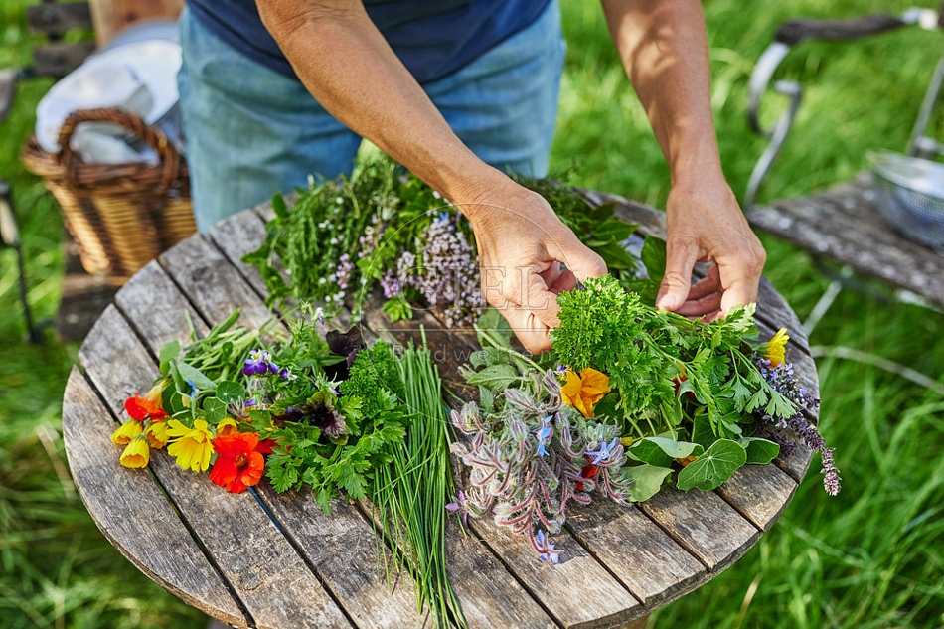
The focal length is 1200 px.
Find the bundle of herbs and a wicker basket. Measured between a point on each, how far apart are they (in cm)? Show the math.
Bundle of herbs: pixel (401, 241), depth: about 95.4 cm
Wicker basket: pixel (116, 196), depth: about 141.7 cm
Difference across the image: about 37.1 cm
Depth difference = 141.7 - 95.4 = 46.3 cm
Straight-line distance = sqrt(difference across the image^2 + depth difference^2) = sqrt(37.1^2 + 46.3^2) = 59.3 cm
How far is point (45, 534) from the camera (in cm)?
133.1
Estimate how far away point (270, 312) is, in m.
0.96
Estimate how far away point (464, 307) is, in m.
0.95
